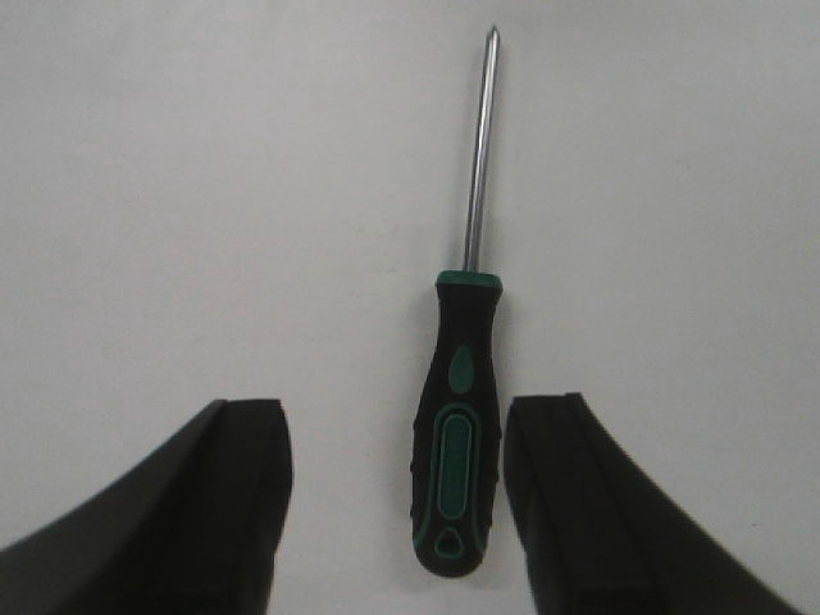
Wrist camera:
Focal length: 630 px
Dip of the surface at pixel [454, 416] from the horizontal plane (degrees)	7
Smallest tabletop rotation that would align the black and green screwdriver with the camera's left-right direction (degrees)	86
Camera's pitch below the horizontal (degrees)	82
